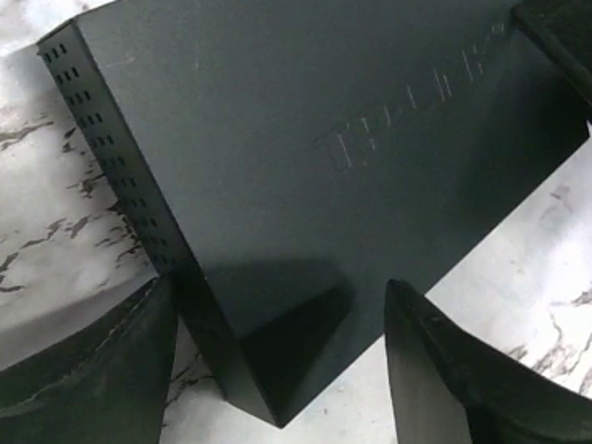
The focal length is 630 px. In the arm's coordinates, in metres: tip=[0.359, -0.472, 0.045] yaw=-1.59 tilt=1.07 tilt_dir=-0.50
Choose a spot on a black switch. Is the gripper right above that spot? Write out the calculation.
Black switch: at (321, 129)
Where the gripper would land: (282, 295)
Offset right in the image ≈ 0.007 m
Offset up in the image ≈ 0.039 m
Image right, in the arm's axes = (cos(yaw), sin(yaw)) = (cos(-1.59), sin(-1.59)) = (-0.019, -1.000)
Image up, in the arm's axes = (-sin(yaw), cos(yaw)) = (1.000, -0.019)
Move = offset right × image right + offset up × image up = 0.007 × (-0.019, -1.000) + 0.039 × (1.000, -0.019) = (0.039, -0.008) m
Target = tip + move = (0.359, -0.472) + (0.039, -0.008) = (0.398, -0.480) m
Length of the move = √(0.039² + (-0.008)²) = 0.040 m
Lined up (within 0.02 m)? 0.040 ≥ 0.02, so no
